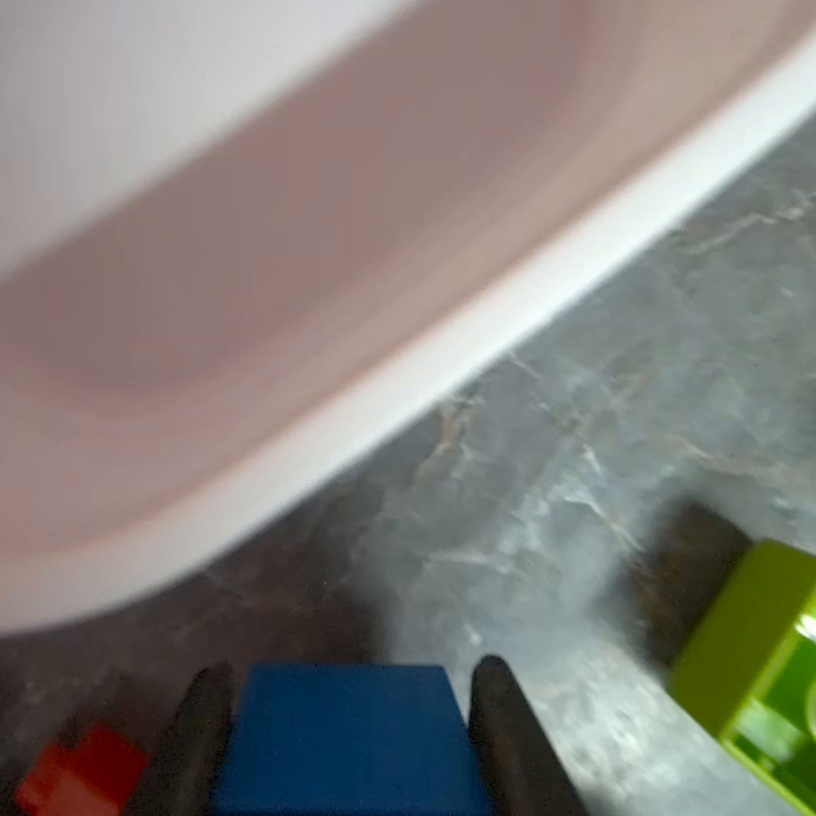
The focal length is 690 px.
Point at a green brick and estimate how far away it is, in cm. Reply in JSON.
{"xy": [814, 682], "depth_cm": 10.7}
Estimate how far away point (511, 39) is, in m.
0.13
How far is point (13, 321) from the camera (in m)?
0.12
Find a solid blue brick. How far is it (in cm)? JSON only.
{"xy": [350, 802], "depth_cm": 7.3}
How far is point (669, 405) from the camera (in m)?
0.13
